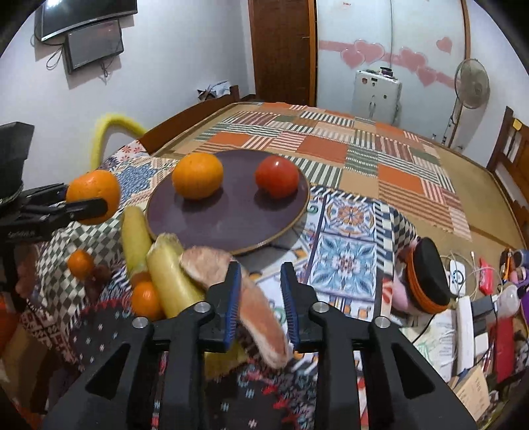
Operator: If the red tomato at pixel [276, 173] were picked up and set down at the yellow banana-like fruit at pixel [136, 242], which way would it have moved across the image: left or right?
Robot: left
Operator: Versus the yellow banana-like fruit at pixel [136, 242], is the dark purple plate at pixel [239, 218] further right or further left in the image?
Robot: right
Operator: which way does the yellow banana-like fruit at pixel [136, 242] move in the image to get to the red tomato at pixel [276, 173], up or down?
Robot: up
Operator: Is the red tomato at pixel [276, 173] less than 6 cm wide from edge to edge?
Robot: Yes.
